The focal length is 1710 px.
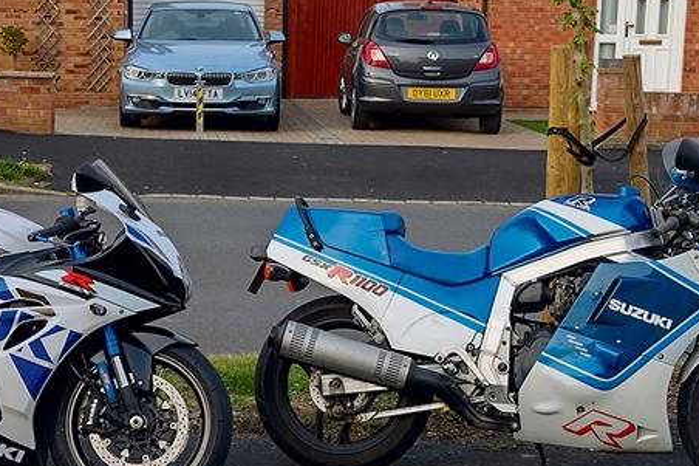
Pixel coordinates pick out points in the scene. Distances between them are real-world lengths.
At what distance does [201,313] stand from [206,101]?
11.3 meters

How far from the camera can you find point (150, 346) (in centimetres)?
631

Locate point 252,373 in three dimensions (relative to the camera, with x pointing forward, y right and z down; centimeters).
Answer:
(820, -47, 68)

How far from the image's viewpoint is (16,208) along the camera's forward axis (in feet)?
50.6

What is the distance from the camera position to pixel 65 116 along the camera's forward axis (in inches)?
942

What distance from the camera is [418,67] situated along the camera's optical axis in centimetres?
2269

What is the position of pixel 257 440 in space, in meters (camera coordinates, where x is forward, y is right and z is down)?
(7.22, -0.39, 0.88)

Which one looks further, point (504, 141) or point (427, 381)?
point (504, 141)

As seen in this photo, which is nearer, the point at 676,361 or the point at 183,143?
the point at 676,361

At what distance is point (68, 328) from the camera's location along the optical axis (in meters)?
5.93

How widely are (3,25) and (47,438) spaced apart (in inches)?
845

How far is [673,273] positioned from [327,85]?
23.4m

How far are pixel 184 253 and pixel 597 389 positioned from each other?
274 inches

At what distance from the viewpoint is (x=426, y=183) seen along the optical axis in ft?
58.5

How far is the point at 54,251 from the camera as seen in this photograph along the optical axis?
6.07m

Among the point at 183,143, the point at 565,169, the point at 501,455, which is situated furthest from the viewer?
the point at 183,143

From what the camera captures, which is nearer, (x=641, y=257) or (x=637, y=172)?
(x=641, y=257)

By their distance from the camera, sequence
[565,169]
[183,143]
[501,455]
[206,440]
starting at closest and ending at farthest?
1. [206,440]
2. [501,455]
3. [565,169]
4. [183,143]

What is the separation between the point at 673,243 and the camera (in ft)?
21.1

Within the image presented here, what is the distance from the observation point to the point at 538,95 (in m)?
27.6

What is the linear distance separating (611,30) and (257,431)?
21.2 m

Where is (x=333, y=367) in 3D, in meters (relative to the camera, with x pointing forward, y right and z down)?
(6.48, -0.06, 0.51)

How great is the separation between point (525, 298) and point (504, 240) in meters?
0.23
